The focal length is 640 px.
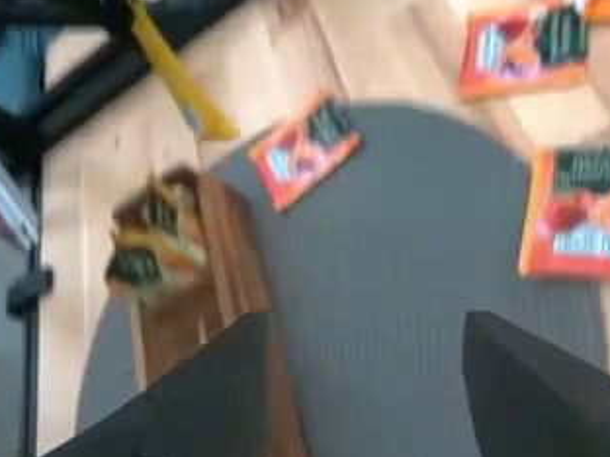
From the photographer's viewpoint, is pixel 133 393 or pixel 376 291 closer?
pixel 376 291

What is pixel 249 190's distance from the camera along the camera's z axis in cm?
47.3

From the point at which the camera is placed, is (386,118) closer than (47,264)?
Yes

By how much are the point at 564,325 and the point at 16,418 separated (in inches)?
17.17

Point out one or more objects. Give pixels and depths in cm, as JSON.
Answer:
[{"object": "tea sachets", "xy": [593, 211], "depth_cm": 31.9}]

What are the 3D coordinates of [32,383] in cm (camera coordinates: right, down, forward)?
(-22.7, 13.0, 52.7)

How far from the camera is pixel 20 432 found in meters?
0.510

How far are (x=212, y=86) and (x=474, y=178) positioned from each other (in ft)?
0.910

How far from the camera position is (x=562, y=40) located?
1.233 ft

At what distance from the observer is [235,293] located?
0.385 meters

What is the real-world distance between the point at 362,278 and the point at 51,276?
12.81 inches

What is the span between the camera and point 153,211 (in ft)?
1.363

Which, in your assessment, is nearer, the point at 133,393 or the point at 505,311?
the point at 505,311

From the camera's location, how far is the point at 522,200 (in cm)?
34.9

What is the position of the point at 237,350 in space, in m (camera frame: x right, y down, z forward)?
(-0.009, 0.016, 0.085)

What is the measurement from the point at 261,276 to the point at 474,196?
149mm

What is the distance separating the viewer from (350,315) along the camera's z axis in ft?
1.248

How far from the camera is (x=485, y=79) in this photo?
39.4cm
